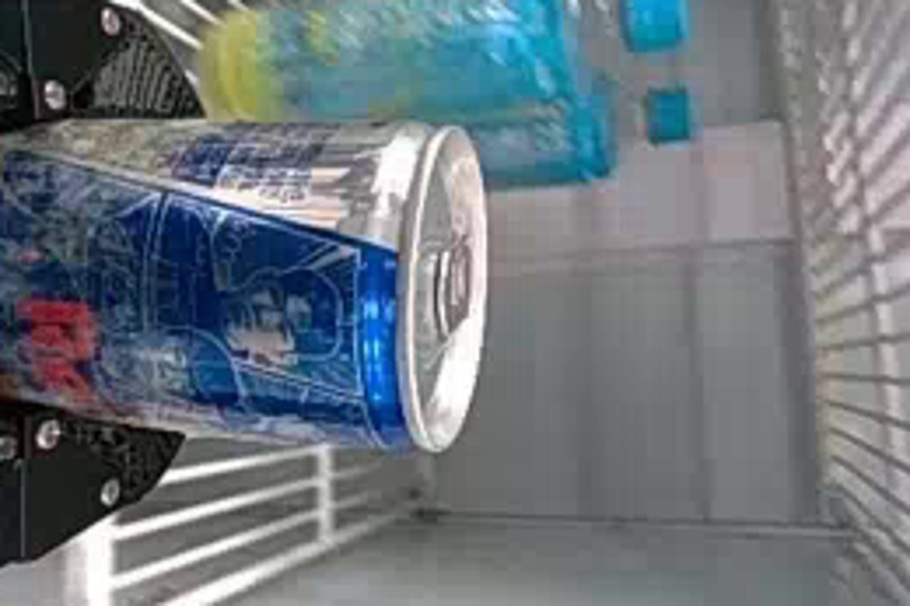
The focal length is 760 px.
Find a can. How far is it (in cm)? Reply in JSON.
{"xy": [204, 278], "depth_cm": 11.4}
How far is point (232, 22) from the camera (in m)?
0.333
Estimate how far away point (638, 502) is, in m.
0.532
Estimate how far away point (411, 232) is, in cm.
11.0
